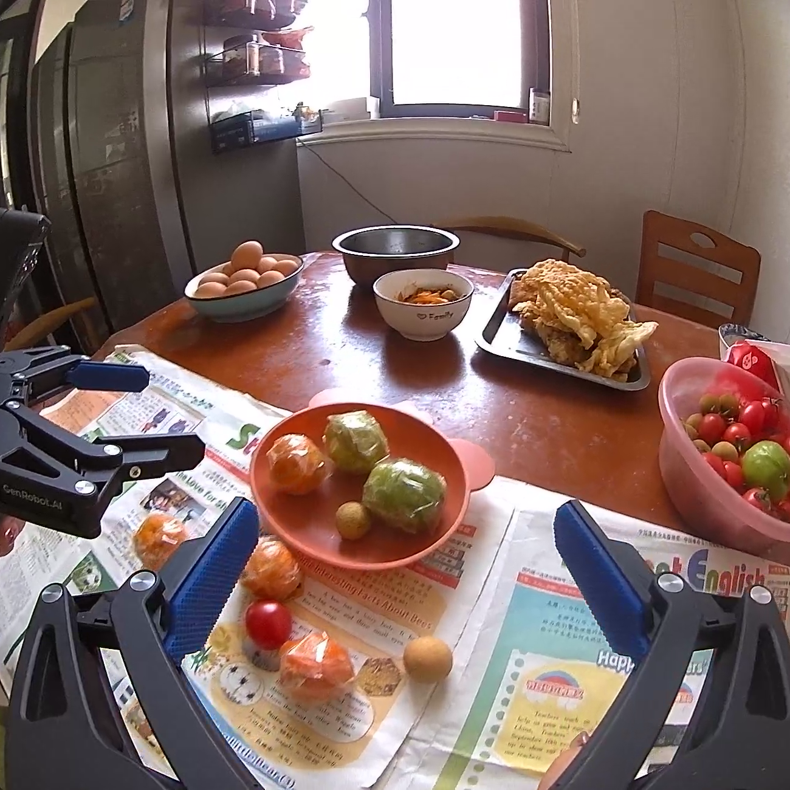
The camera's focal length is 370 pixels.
Does dragging the egg bowl near (236, 308) leftward take it away from the middle of the image?
yes
Which vertical line of a 3x3 composition grid lies farther from the egg bowl near (236, 308): right or left?
right
In the sentence 'the white food bowl near (418, 322) is ___ than the cherry tomato near (266, 618)', which word makes the sentence true, smaller or bigger?
bigger
If the photo were rotated a quarter turn counterclockwise, would the cherry tomato near (266, 618) end up nearer the top or bottom?
bottom
